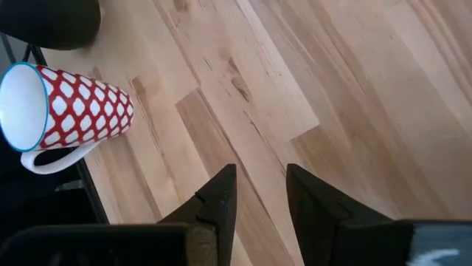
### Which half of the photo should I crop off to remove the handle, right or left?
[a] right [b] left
b

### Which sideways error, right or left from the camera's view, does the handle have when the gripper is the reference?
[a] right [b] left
b

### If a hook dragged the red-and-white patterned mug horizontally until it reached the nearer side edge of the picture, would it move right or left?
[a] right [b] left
b

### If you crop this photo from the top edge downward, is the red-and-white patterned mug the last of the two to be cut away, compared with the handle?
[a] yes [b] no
b

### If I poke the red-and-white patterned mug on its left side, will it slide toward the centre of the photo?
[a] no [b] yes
b

